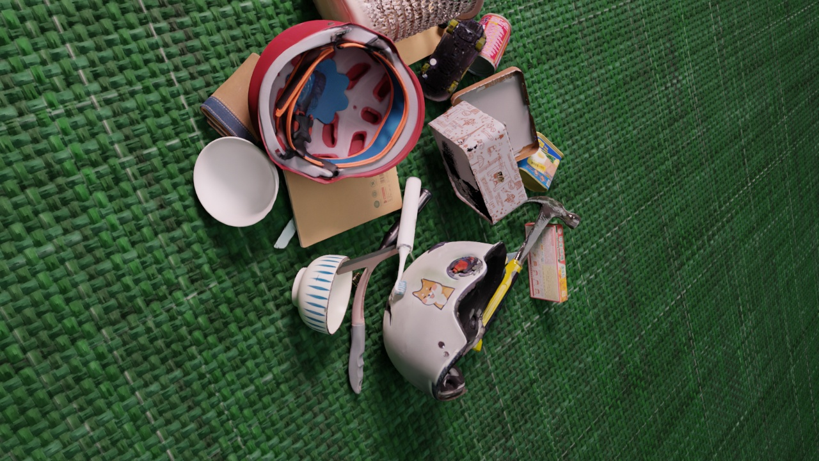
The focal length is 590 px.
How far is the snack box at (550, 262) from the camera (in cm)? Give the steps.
Endpoints: (549, 224), (555, 302)
True span ≈ 15.8 cm
Span in pixels = √((555 - 549)² + (302 - 224)²) = 78 px
Distance from the camera = focal length · true span / span in pixels = 590 · 15.8 / 78 = 119.5 cm
